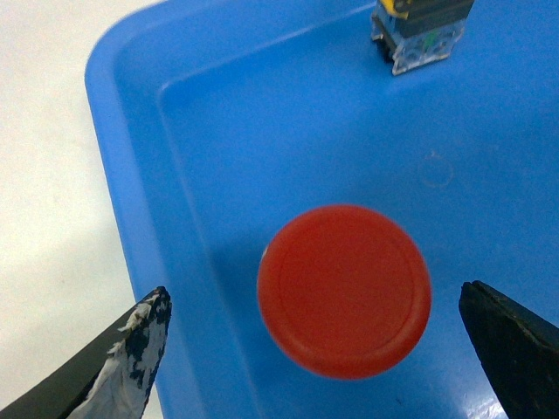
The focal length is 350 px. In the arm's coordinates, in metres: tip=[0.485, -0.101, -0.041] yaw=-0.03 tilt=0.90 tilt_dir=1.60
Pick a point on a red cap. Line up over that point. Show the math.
Red cap: pixel (343, 288)
Where the gripper would land: (319, 294)
Gap right in the picture ≈ 0.006 m
Gap up in the picture ≈ -0.002 m
Picture right, in the arm's axes = (cos(yaw), sin(yaw)) = (cos(-0.03), sin(-0.03)) = (1.000, -0.030)
Picture up, in the arm's axes = (-sin(yaw), cos(yaw)) = (0.030, 1.000)
Move = gap right · picture right + gap up · picture up = 0.006 · (1.000, -0.030) + (-0.002) · (0.030, 1.000) = (0.006, -0.002) m
Goal = tip + move = (0.485, -0.101) + (0.006, -0.002) = (0.491, -0.103) m
Distance to move = √(0.006² + (-0.002)²) = 0.006 m
Lined up to begin with (within 0.02 m)? 0.006 < 0.02, so yes
